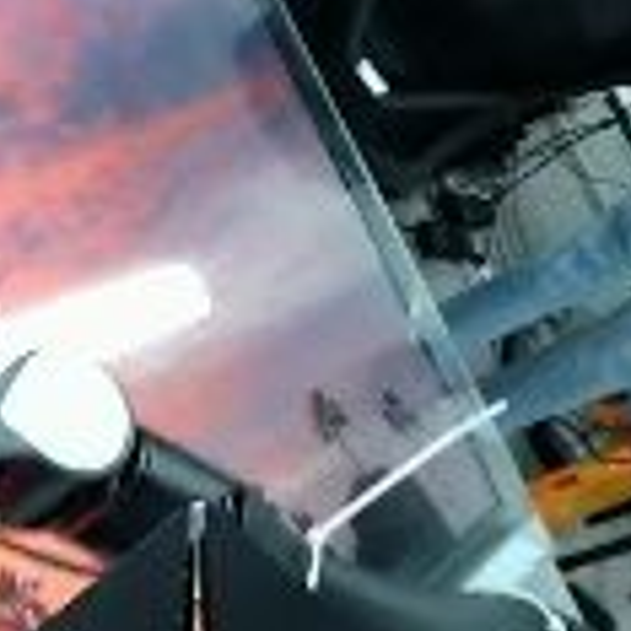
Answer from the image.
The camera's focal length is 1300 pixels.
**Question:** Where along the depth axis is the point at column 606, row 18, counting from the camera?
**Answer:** 188 cm.

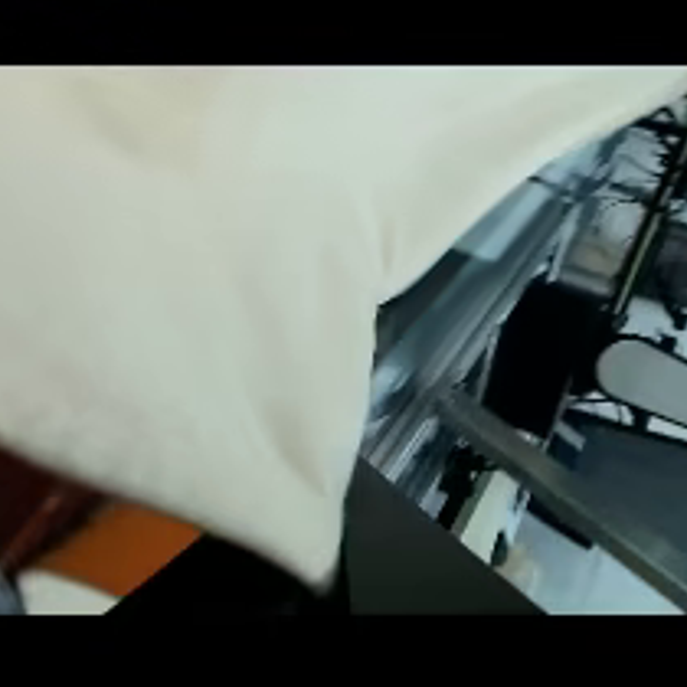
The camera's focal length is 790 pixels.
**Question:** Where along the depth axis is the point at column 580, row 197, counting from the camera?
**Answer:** 87 cm.

